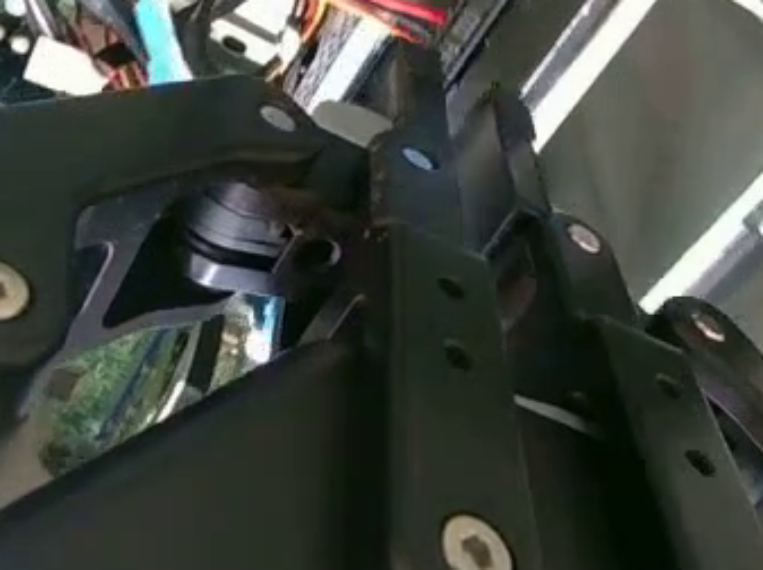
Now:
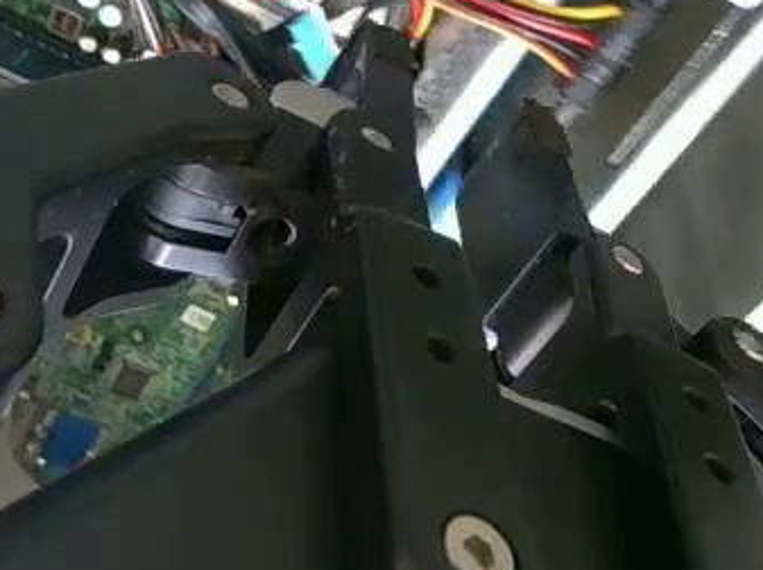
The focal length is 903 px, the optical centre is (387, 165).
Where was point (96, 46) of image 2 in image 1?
[4, 35]
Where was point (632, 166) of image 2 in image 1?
hidden
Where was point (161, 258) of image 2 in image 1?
moved
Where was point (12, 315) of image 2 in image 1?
on the gripper
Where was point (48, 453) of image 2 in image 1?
out of view
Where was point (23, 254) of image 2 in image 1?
on the gripper
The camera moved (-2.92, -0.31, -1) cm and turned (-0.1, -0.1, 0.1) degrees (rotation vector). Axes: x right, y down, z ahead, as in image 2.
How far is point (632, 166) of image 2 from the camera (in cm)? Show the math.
In image 1: hidden, so can't triangulate
Estimated depth ≈ 19.4 cm
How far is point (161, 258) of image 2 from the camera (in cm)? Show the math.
In image 1: it moved, so can't triangulate
Estimated depth ≈ 10.4 cm
